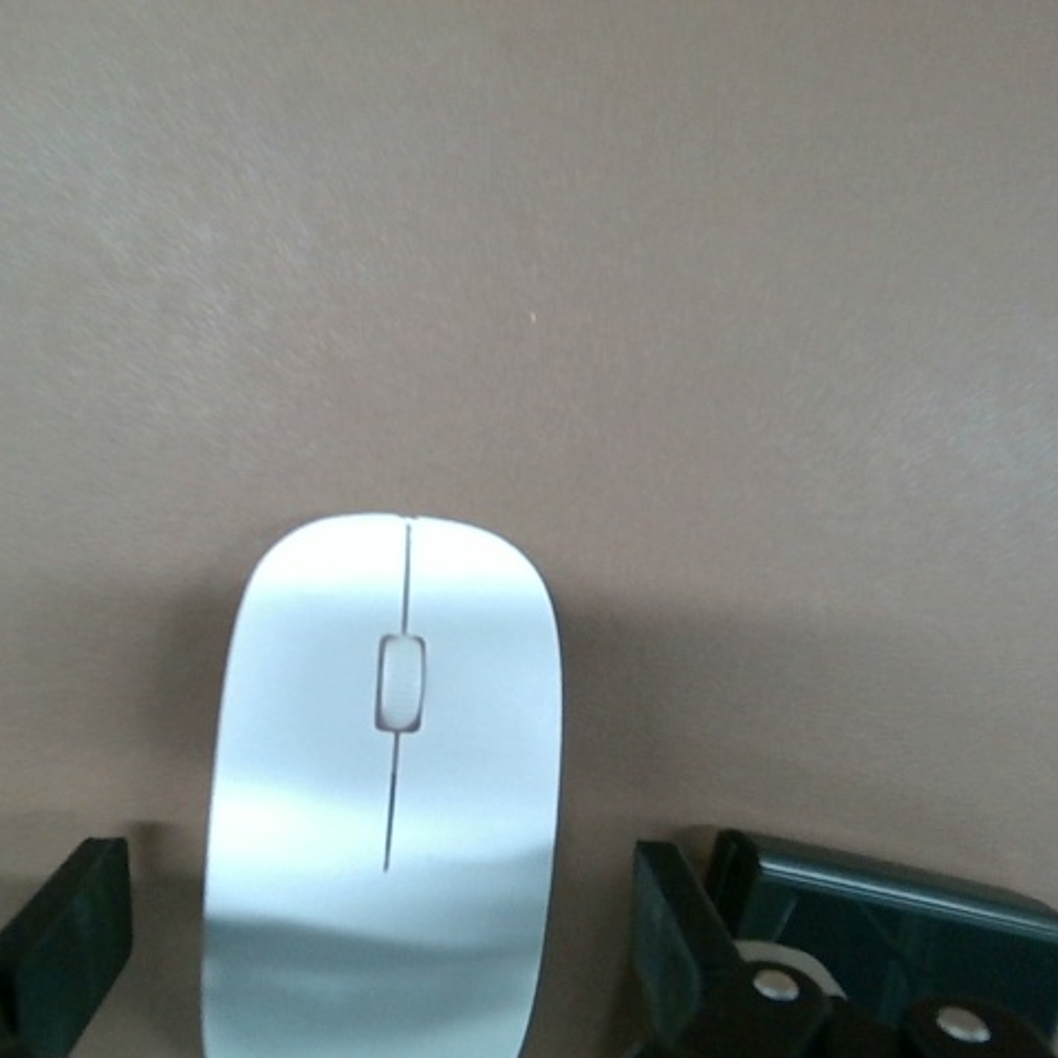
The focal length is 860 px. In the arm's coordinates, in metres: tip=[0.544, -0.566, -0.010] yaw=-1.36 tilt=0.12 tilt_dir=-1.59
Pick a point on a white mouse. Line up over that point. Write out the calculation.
White mouse: pixel (384, 772)
Where the gripper would land: (383, 861)
Error right in the picture: about 0.000 m
Error up in the picture: about 0.024 m
Picture right, in the arm's axes = (cos(yaw), sin(yaw)) = (cos(-1.36), sin(-1.36)) = (0.209, -0.978)
Picture up, in the arm's axes = (-sin(yaw), cos(yaw)) = (0.978, 0.209)
Move = error right * picture right + error up * picture up = 0.000 * (0.209, -0.978) + 0.024 * (0.978, 0.209) = (0.023, 0.005) m
Goal = tip + move = (0.544, -0.566) + (0.023, 0.005) = (0.567, -0.561) m
Length of the move = sqrt(0.023^2 + 0.005^2) = 0.024 m
Lined up before the move (within 0.02 m)? 0.024 >= 0.02, so no
